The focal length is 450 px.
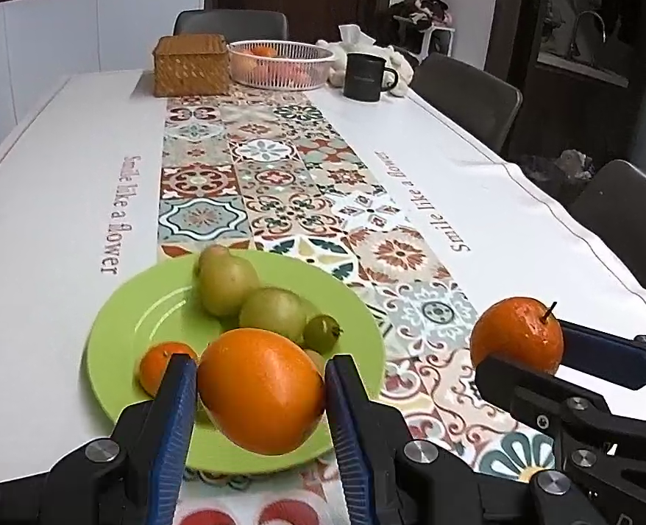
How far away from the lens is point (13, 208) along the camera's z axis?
18.10 inches

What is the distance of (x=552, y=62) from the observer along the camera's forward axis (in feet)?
6.33

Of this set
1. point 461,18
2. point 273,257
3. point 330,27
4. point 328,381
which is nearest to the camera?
point 328,381

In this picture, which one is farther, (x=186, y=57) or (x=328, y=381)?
(x=186, y=57)

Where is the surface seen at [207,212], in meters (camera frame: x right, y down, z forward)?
(-0.130, -0.057, 0.499)

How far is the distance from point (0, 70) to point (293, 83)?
4.569 feet

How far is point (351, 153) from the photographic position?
0.69 meters

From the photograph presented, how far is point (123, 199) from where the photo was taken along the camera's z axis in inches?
19.82

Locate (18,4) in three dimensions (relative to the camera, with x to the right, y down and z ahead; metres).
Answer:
(-1.252, -1.106, 1.361)

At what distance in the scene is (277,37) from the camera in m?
1.29

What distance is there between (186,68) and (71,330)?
0.67 metres

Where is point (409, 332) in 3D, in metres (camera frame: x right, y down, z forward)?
(0.076, 0.060, 0.386)

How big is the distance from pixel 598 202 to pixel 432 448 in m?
0.66

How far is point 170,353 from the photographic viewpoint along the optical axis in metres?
0.28

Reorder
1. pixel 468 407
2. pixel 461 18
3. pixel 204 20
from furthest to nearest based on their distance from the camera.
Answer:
1. pixel 461 18
2. pixel 204 20
3. pixel 468 407

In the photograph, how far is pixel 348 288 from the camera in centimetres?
38.9

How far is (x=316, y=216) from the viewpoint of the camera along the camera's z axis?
520 mm

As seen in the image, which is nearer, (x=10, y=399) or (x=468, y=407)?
(x=10, y=399)

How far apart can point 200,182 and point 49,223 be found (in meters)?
0.20

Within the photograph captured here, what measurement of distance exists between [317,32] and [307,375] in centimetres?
255.5

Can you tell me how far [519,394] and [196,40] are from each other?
104.1 cm

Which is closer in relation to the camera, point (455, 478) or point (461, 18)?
point (455, 478)

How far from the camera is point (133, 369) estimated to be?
0.29 meters
